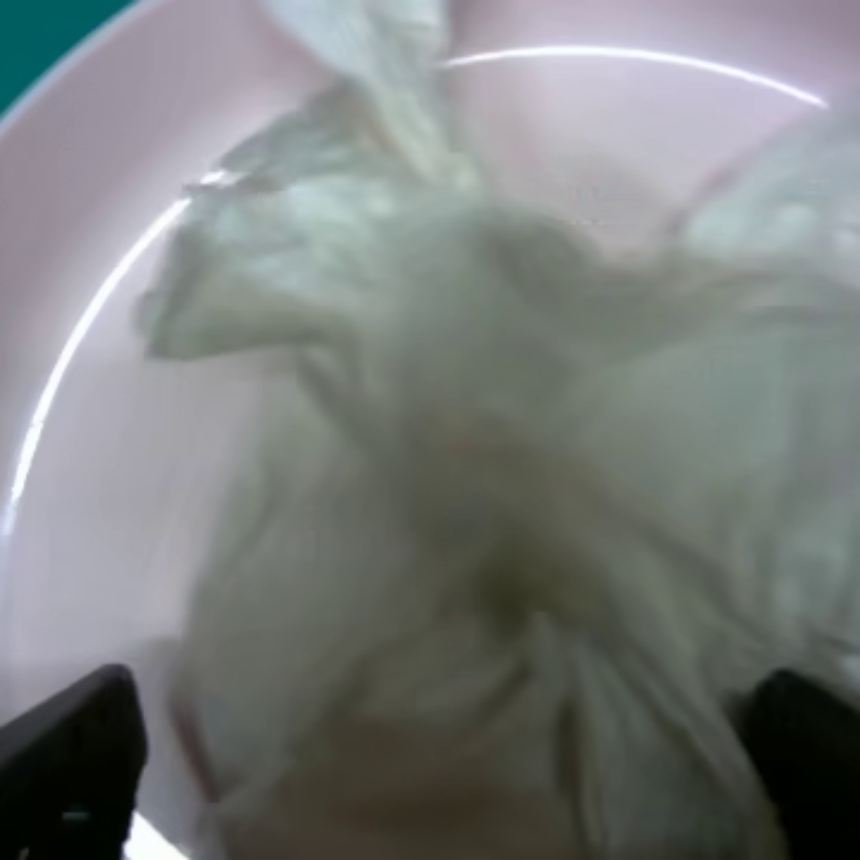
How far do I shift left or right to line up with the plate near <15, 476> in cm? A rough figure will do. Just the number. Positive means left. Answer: 6
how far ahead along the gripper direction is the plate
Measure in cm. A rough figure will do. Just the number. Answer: 2
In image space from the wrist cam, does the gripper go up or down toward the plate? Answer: up
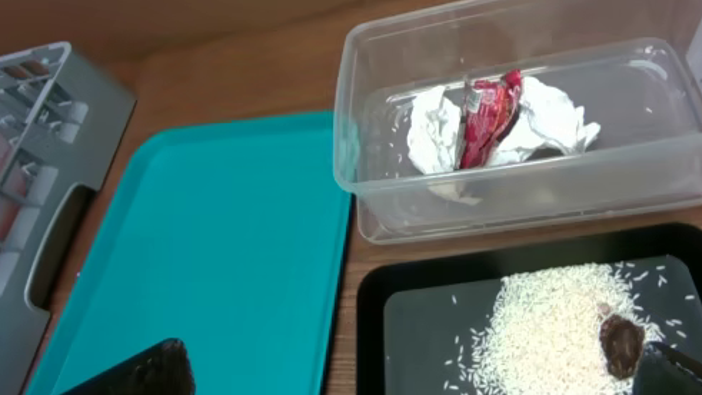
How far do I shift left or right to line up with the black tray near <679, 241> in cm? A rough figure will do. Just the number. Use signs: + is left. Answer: -20
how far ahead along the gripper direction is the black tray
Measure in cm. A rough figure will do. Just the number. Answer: 23
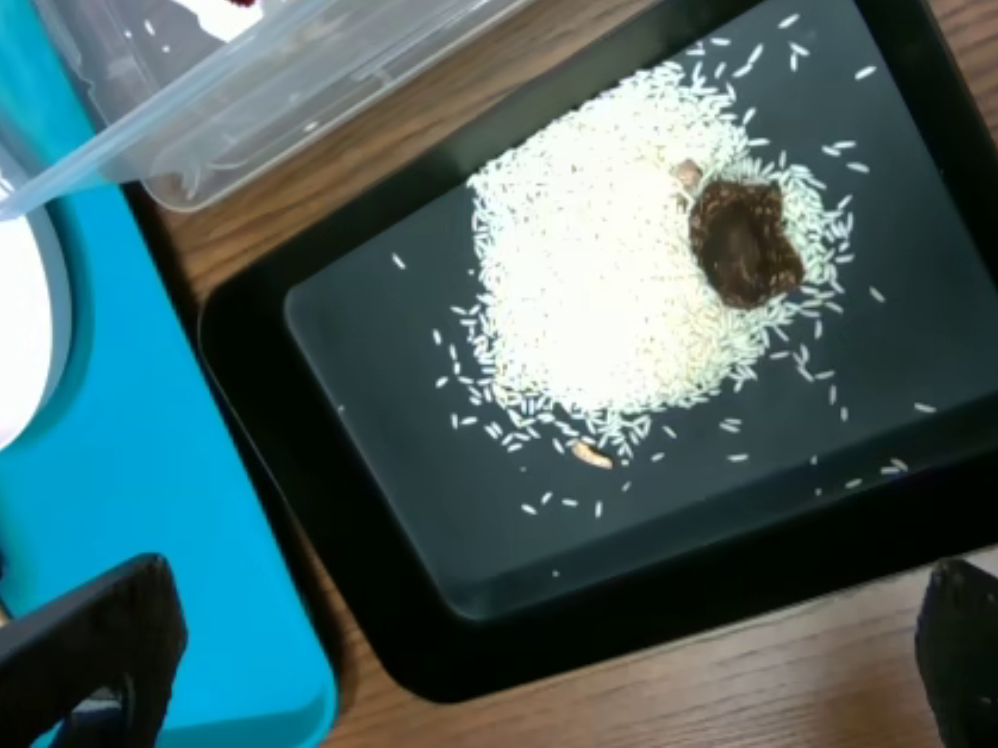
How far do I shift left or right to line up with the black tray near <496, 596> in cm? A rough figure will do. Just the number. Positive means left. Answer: 2
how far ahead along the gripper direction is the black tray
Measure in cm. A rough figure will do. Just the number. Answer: 18
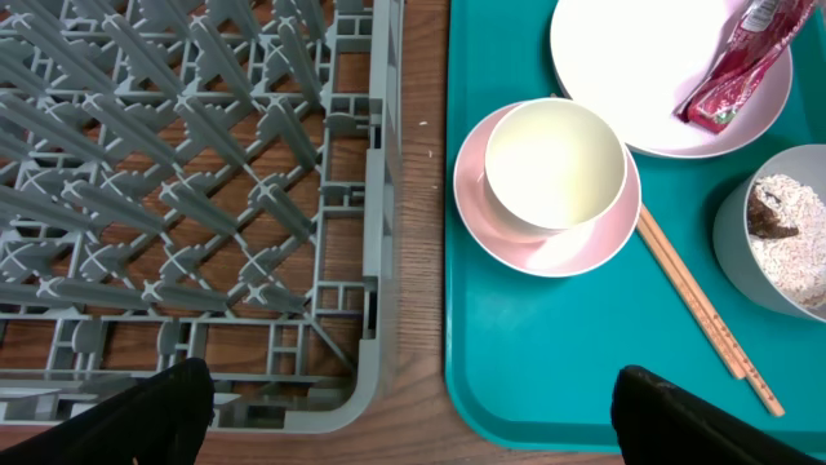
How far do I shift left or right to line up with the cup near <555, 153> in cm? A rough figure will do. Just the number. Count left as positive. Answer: -8
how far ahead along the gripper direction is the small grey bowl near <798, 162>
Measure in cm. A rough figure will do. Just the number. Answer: 21
